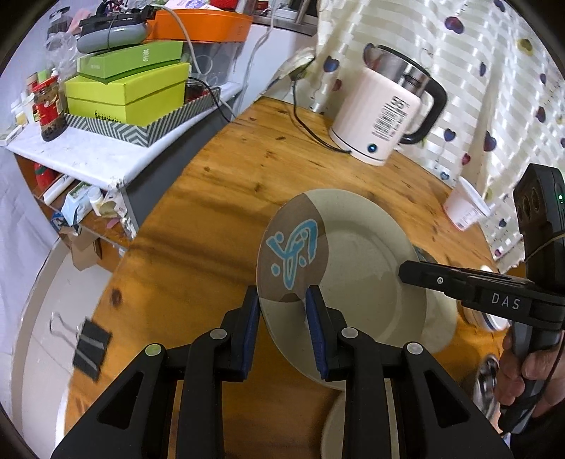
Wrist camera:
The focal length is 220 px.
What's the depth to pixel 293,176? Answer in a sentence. In camera coordinates, pixel 293,176 has a depth of 11.7 in.
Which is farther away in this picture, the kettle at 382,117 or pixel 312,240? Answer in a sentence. Depth comparison of the kettle at 382,117 and pixel 312,240: the farther is the kettle at 382,117.
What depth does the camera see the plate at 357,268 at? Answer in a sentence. The z-distance from the camera to the plate at 357,268 is 6.0 in.
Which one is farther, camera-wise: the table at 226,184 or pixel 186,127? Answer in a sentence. Measured from the camera, the farther of the table at 226,184 and pixel 186,127 is pixel 186,127.
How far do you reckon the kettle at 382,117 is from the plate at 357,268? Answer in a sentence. The vector from the kettle at 382,117 to the plate at 357,268 has a length of 12.4 in.
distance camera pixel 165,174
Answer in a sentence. Pixel 165,174 lies at roughly 13.5 in from the camera.
